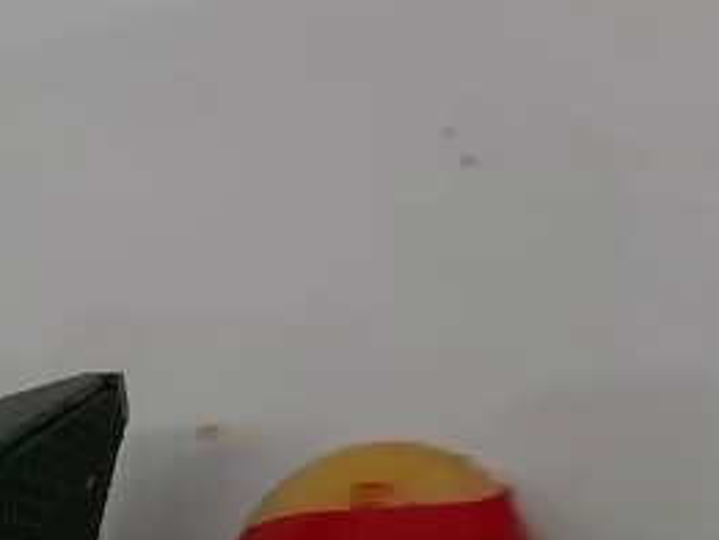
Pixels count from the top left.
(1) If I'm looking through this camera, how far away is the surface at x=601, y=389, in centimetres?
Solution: 10.9 cm
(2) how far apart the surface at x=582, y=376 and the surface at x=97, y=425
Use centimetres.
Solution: 5.0 cm
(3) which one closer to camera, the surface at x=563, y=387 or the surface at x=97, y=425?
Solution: the surface at x=97, y=425
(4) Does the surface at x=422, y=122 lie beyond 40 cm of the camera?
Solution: no
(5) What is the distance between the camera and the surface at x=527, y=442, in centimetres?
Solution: 10.7 cm
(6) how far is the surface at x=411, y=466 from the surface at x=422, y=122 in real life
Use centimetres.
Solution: 6.1 cm
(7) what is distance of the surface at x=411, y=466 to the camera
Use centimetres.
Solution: 9.6 cm
